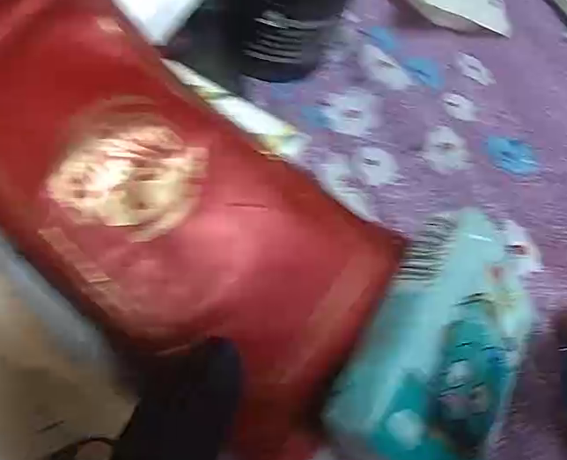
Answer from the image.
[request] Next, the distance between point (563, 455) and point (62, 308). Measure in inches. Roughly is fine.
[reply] 7
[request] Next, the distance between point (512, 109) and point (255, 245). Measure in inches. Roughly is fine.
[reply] 7
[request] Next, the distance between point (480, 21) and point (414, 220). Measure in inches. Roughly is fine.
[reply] 6
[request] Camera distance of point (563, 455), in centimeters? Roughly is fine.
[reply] 16
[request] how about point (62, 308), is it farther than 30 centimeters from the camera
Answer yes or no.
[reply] no
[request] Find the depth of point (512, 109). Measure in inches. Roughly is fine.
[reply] 10
